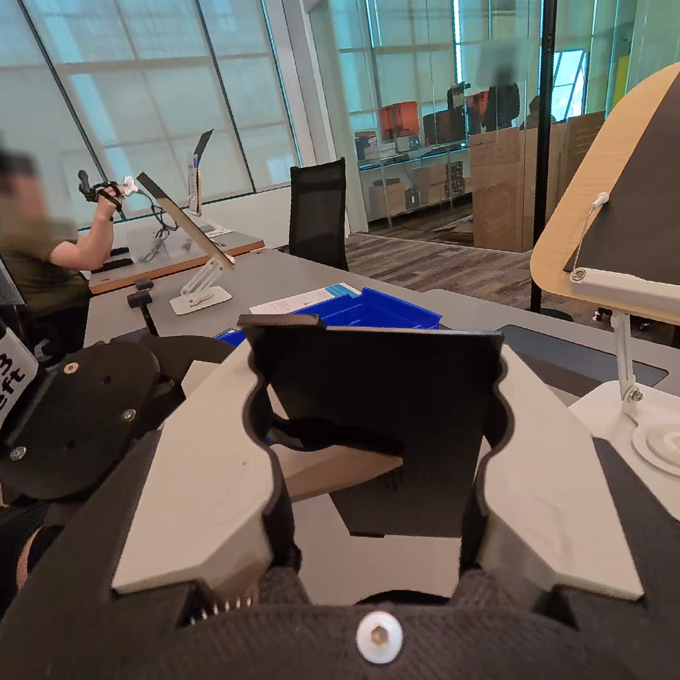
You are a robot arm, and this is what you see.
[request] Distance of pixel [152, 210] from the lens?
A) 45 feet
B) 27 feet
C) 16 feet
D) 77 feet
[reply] C)
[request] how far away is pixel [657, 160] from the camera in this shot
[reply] 1 foot.
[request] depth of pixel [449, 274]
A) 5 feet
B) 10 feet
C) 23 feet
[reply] B)
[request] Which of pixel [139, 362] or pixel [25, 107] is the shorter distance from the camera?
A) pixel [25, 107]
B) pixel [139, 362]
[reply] B)
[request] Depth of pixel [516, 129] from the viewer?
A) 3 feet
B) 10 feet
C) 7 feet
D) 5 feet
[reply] B)
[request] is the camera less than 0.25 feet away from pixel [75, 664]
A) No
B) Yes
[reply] B)
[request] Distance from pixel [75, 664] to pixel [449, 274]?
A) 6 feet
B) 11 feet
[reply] B)
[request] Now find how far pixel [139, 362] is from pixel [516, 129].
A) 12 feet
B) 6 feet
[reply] A)
